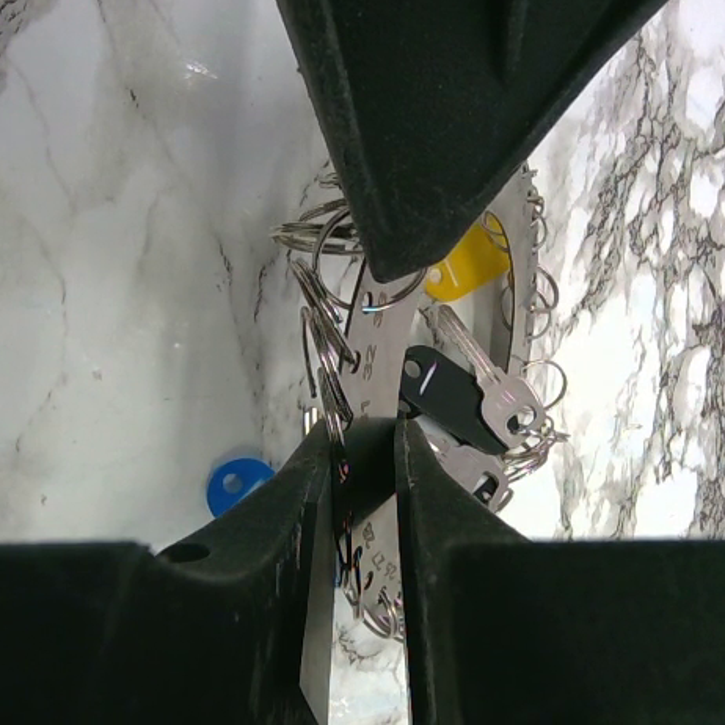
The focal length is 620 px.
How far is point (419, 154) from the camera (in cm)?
8.0
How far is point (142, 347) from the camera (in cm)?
17.7
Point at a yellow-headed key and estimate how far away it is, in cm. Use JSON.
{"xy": [477, 258], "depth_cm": 20.9}
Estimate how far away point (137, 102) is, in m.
0.174
